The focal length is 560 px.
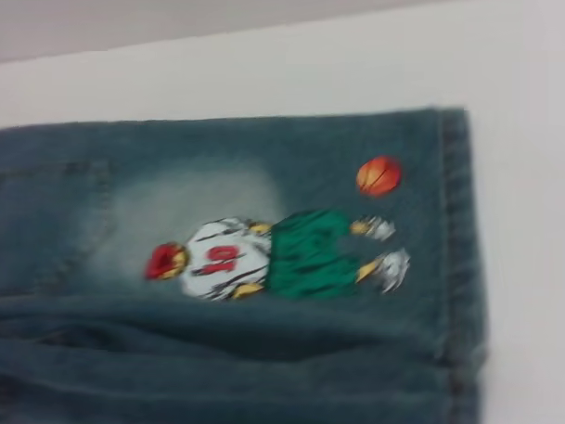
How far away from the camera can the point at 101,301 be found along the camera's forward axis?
0.348 m

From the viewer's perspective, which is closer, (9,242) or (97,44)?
(9,242)

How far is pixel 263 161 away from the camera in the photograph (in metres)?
0.386

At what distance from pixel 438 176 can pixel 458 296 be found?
0.255 ft

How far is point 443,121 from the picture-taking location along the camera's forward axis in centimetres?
35.2

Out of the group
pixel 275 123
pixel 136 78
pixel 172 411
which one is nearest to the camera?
pixel 172 411

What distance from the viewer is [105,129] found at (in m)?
0.451

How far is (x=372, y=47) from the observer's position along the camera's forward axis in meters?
0.424

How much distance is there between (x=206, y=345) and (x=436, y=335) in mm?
125

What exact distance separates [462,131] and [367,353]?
0.491ft

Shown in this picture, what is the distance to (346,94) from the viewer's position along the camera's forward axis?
0.405 m

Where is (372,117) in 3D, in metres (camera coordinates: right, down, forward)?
(0.060, -0.064, 0.377)

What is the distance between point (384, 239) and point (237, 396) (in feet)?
0.391

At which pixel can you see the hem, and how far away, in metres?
(457, 233), 0.312 metres

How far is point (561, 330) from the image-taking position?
0.892 feet

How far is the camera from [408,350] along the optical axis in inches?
11.12

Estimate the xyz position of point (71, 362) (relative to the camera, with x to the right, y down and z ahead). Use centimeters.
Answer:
(-11.4, 8.1, 30.8)

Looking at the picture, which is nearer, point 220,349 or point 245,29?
point 220,349
